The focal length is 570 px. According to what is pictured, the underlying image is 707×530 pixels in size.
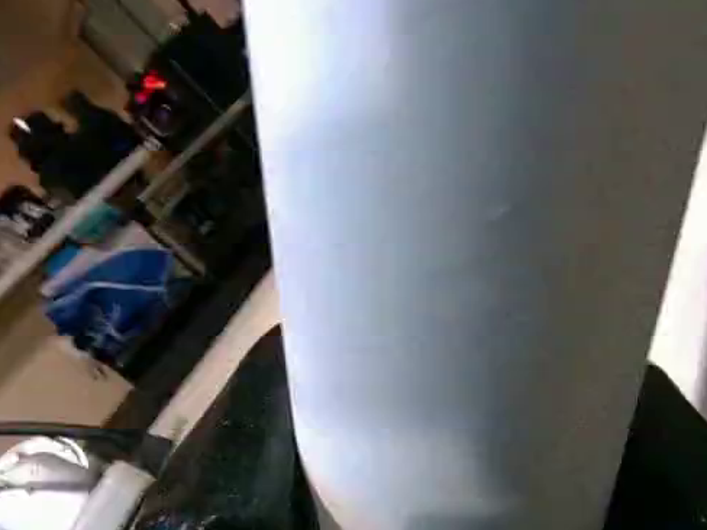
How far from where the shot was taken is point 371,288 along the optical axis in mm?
50

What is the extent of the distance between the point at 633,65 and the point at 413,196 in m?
0.019

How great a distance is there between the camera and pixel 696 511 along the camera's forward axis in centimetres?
5.5

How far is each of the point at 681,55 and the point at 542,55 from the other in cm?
1.3

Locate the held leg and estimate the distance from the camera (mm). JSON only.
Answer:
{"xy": [484, 230], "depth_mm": 46}

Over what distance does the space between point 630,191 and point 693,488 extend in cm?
3.5

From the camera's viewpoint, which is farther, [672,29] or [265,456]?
[265,456]

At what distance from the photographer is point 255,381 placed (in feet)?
0.245

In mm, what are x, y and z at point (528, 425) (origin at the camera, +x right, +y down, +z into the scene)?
(17, 16, 53)

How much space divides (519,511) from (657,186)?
0.119 feet

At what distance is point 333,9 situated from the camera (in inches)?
1.69

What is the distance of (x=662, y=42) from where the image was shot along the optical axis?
0.042 m

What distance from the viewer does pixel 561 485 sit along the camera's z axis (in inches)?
2.29

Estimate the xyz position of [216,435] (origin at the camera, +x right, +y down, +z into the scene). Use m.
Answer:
(-0.016, 0.020, 0.067)

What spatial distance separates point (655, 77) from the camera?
1.68 inches

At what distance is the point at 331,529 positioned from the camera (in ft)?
0.214
